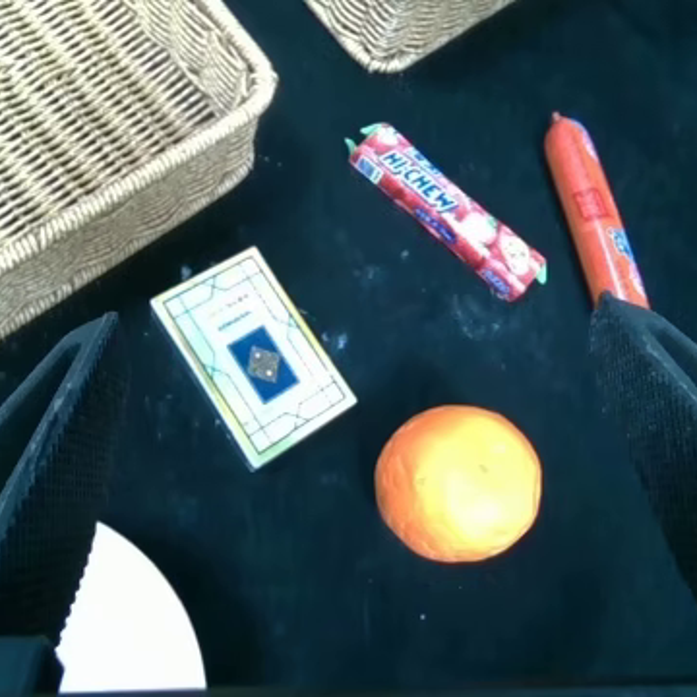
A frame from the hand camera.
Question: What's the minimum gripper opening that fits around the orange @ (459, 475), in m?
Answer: 0.070 m

